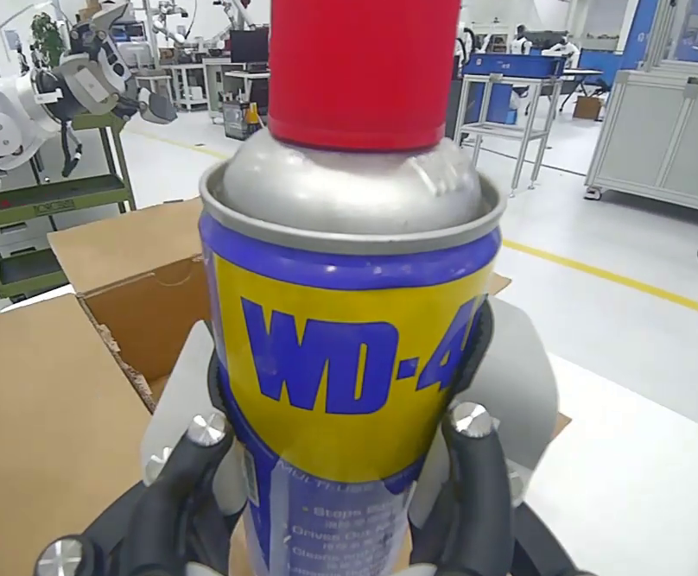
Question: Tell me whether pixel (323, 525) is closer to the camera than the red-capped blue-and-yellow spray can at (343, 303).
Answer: nope

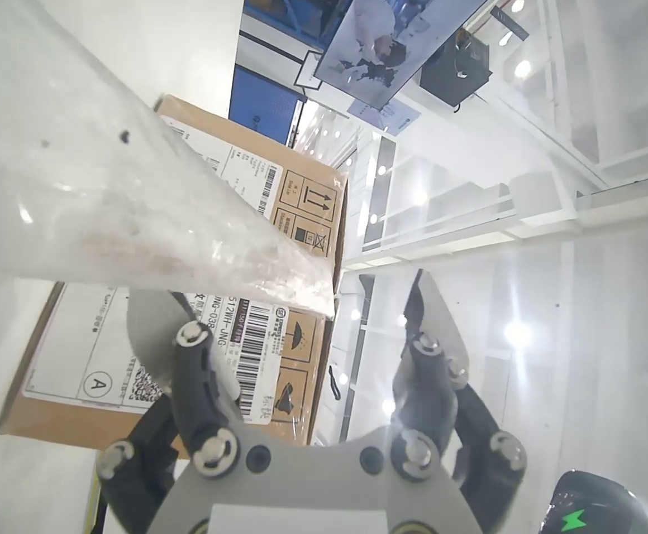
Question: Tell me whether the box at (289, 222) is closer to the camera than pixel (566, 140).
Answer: yep

